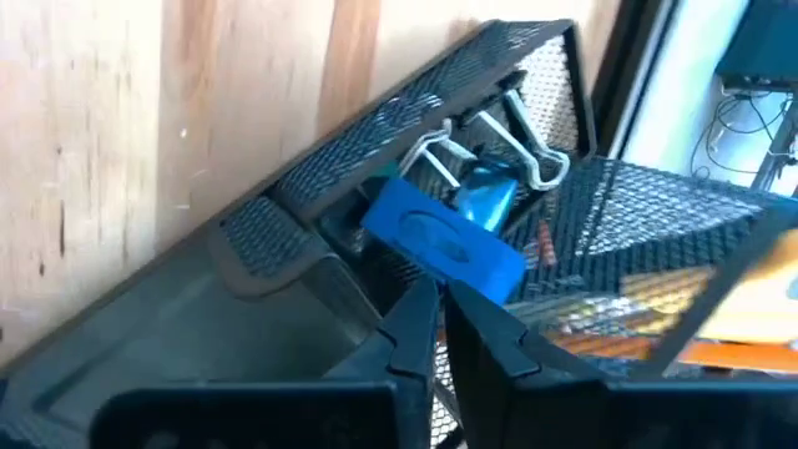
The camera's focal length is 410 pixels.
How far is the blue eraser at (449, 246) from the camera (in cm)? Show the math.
True size ≈ 4.6 cm
Edge pixels: (376, 202), (514, 286)
Size in the image = √((514 − 376)² + (286 − 202)²) = 162 px
Distance from the camera = focal length × true size ÷ size in the image = 410 × 4.6 ÷ 162 = 11.6 cm
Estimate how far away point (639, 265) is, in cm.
11.4
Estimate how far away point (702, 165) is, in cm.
25.8
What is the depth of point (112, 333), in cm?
11.2
